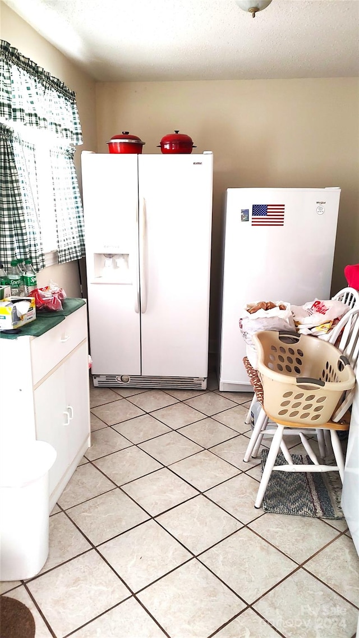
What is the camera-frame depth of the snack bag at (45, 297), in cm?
202.3
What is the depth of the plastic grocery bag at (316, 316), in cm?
240.4
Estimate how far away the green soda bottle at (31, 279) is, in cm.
202.9
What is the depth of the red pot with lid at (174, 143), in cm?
302.7
